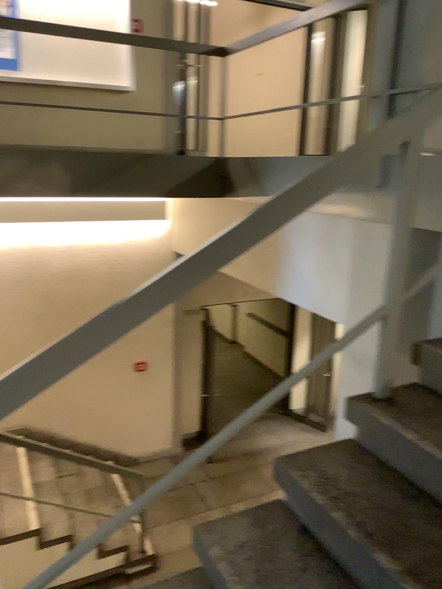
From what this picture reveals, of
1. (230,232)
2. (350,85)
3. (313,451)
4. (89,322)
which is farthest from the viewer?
(350,85)

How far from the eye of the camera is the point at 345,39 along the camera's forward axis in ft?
9.01

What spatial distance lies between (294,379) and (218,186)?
3.03m

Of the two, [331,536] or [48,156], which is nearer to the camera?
[331,536]

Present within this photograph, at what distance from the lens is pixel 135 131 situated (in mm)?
4055

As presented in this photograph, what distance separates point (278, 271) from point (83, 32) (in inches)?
95.5

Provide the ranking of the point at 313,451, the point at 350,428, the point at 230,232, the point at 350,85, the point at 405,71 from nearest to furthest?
the point at 230,232, the point at 313,451, the point at 350,428, the point at 405,71, the point at 350,85

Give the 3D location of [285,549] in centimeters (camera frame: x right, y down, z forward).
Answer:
(19, 77, 143)

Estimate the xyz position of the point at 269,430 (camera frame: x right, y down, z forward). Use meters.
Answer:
(0.17, 0.49, 1.68)

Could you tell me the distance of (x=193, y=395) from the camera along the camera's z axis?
1128 millimetres

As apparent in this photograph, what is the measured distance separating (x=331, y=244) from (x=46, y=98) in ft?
7.79

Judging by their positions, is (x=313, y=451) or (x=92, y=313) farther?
(x=313, y=451)

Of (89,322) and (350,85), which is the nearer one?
(89,322)

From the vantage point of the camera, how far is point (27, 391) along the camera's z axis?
45.2 inches

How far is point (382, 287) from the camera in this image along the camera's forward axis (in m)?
3.00

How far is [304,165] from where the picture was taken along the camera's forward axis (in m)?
3.22

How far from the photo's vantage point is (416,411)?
1.62m

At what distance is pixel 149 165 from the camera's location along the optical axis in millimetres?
4152

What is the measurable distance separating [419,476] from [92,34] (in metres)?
3.67

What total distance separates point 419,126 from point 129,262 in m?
0.92

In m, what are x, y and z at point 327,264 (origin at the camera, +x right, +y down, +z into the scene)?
(0.76, -0.17, 3.48)

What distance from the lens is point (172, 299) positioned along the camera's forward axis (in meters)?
1.25

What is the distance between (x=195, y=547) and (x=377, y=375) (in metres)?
1.68
